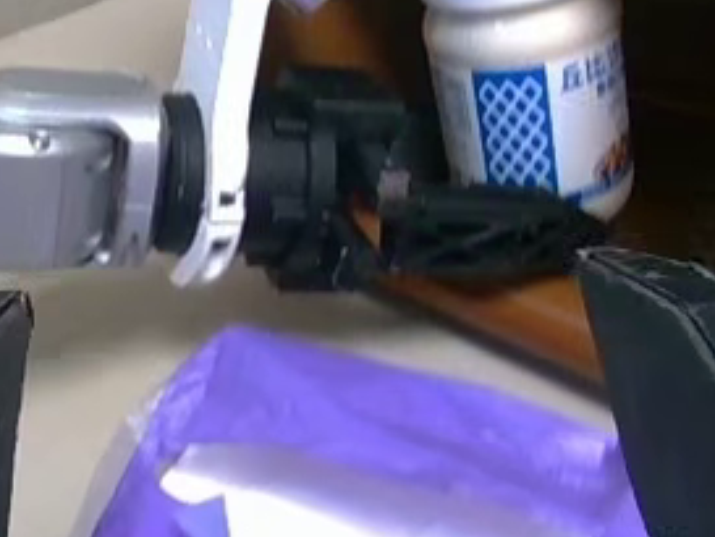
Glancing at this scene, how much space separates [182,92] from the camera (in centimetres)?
27.8

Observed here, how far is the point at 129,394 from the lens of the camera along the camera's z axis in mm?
332

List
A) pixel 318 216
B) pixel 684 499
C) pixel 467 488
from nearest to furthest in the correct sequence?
pixel 684 499 → pixel 467 488 → pixel 318 216

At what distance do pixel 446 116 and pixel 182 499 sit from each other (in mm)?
141

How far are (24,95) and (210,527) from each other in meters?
0.118

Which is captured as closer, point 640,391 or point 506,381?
point 640,391

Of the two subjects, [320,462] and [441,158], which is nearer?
[320,462]

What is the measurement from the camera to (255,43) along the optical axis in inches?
10.24

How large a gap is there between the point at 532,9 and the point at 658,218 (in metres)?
0.110

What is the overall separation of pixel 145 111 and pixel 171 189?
22mm

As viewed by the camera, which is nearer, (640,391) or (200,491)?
(640,391)

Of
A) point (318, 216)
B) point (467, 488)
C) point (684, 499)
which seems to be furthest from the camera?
point (318, 216)

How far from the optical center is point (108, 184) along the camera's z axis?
26.9 centimetres

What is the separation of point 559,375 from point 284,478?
0.122m

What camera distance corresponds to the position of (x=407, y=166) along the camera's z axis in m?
0.295

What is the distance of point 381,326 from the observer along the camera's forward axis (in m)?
0.358

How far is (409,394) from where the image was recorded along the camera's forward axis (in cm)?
24.3

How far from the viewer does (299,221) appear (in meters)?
0.285

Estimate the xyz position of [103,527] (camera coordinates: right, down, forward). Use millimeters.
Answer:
(-56, 58, 227)

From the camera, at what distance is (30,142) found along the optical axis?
25.0 cm

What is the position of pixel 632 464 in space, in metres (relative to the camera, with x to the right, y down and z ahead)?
(0.025, 0.018, 0.104)

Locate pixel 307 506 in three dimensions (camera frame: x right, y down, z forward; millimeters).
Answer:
(-11, 50, 222)

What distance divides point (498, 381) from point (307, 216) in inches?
3.34
